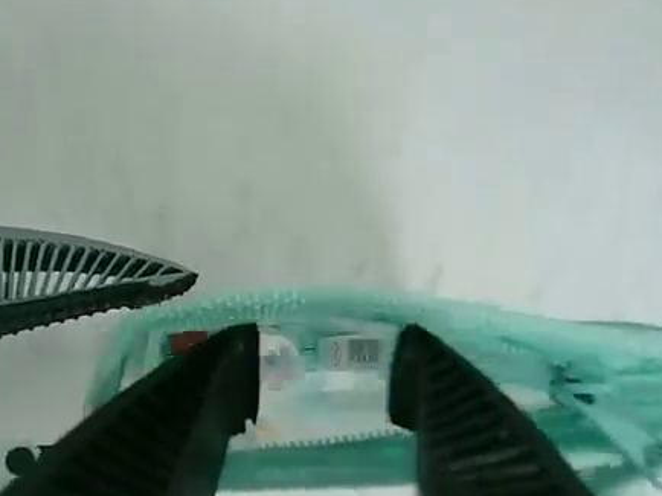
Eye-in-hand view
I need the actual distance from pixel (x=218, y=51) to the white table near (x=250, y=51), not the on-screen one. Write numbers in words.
sixteen millimetres
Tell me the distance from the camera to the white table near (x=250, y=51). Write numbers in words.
three hundred thirty-four millimetres
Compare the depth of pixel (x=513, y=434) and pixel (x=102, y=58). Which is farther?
pixel (x=102, y=58)
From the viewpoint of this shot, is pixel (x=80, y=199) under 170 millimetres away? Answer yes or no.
no
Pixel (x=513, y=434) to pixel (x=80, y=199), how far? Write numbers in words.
two hundred fifty-nine millimetres
